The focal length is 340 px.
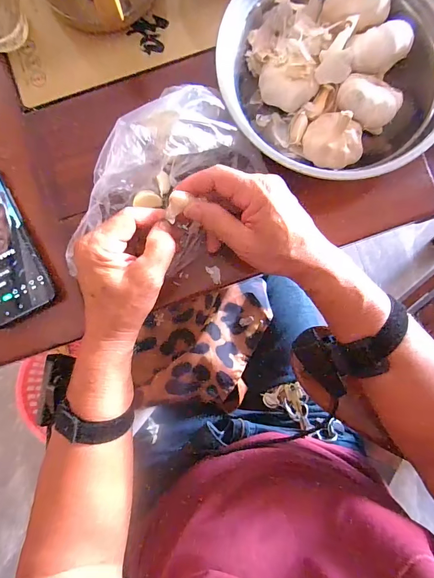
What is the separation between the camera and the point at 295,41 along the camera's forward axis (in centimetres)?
34.1

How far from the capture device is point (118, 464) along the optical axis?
33.3cm

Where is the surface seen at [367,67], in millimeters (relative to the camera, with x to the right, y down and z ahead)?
(151, -222, 345)

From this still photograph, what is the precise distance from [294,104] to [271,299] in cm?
28.5

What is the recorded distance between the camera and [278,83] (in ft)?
1.15

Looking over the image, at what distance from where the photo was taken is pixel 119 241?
29.8cm

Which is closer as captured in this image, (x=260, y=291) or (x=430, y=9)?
(x=430, y=9)

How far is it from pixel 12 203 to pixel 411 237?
1107 millimetres

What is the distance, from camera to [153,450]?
507mm

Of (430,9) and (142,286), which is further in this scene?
(430,9)

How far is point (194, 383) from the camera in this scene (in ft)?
1.70

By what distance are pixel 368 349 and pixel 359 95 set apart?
243mm

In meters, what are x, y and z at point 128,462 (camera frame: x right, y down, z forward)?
(-0.089, 0.174, 0.345)

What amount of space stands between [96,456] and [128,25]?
0.45 metres

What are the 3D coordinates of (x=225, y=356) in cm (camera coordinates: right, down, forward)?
(1.3, 10.0, 50.9)

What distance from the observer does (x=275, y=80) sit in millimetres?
351

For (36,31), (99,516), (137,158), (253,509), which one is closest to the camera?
(137,158)

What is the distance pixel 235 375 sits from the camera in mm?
517

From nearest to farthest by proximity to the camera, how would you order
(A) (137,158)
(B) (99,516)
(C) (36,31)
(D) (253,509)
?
(A) (137,158), (B) (99,516), (D) (253,509), (C) (36,31)

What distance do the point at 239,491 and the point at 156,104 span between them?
39.4cm

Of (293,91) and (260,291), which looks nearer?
(293,91)

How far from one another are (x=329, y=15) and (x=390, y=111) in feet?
0.38

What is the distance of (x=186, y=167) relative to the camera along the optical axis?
14.08 inches
